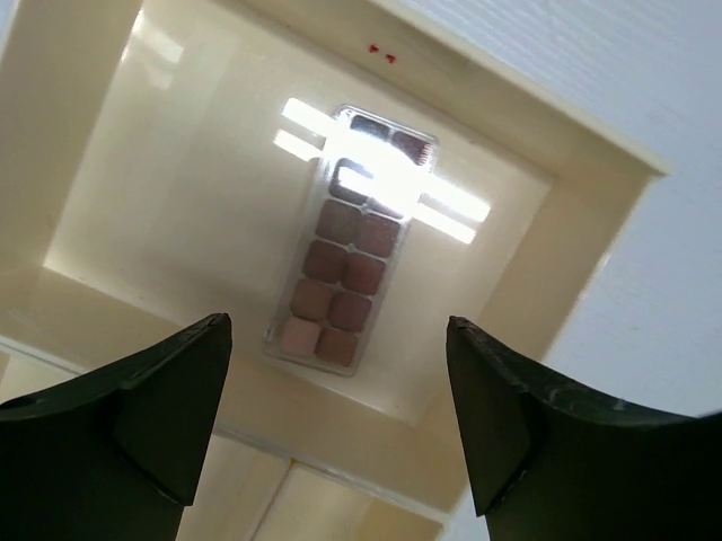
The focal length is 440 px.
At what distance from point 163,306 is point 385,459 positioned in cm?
13.6

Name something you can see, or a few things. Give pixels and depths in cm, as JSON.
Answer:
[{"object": "wooden tray", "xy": [587, 237], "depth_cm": 18.4}]

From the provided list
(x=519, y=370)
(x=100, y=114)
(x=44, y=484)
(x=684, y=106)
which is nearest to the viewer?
(x=44, y=484)

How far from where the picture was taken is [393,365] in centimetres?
24.3

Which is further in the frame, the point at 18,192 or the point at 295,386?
the point at 295,386

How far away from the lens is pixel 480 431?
4.30 inches

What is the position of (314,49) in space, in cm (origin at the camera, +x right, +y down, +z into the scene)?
(-1.8, -10.6, 20.7)

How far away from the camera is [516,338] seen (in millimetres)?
202

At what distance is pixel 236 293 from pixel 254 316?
0.015 meters

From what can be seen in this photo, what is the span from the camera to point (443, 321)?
0.240 metres

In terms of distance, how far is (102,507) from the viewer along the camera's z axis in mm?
76

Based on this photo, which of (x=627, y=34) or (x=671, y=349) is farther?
(x=671, y=349)

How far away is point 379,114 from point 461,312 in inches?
4.38

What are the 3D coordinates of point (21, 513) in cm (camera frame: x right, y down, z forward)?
(-4.6, 3.3, 6.1)

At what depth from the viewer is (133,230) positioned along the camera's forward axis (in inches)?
8.67

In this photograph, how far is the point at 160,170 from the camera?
215mm

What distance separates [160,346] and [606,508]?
0.098m

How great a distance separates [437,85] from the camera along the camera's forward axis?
0.603ft
